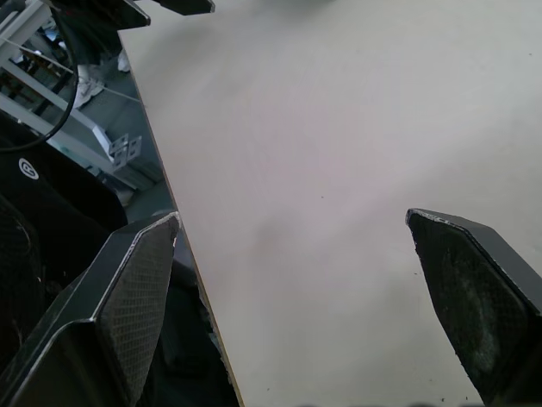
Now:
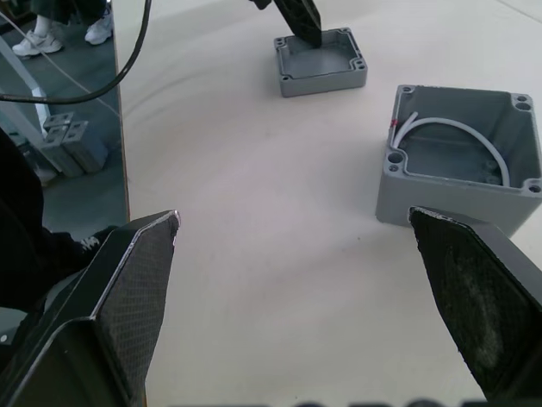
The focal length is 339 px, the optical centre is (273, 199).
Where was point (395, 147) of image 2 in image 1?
out of view
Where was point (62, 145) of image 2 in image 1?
[128, 163]
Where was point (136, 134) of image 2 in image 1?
[148, 75]
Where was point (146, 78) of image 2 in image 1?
[146, 32]
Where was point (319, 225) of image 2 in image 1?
[321, 63]
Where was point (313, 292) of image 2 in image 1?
[326, 116]
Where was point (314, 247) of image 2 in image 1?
[319, 82]
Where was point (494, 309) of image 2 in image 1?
on the gripper
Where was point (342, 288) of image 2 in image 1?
[354, 100]
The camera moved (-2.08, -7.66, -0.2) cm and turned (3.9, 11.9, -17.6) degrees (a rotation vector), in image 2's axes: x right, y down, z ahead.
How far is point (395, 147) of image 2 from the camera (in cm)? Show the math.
Match in image 1: out of view, so can't triangulate
Depth by eye ≈ 18.2 cm
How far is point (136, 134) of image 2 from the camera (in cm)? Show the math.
Match in image 1: (148, 75)
Lens distortion: small
Corrected for the turn = (148, 75) rotated by (-3.9, -11.9, 17.6) degrees = (111, 46)
Disparity in y = 46 - 134 = -88 px
Pixels from centre = 46 - 199 = -153 px
Depth = (focal length × move down - pixels from centre × move ahead) / disparity = (339 × (-7.66) - (-153) × (-0.2)) / (-88) = (-2596.74 - 30.6) / (-88) = -2627.34 / (-88) = 29.9 cm
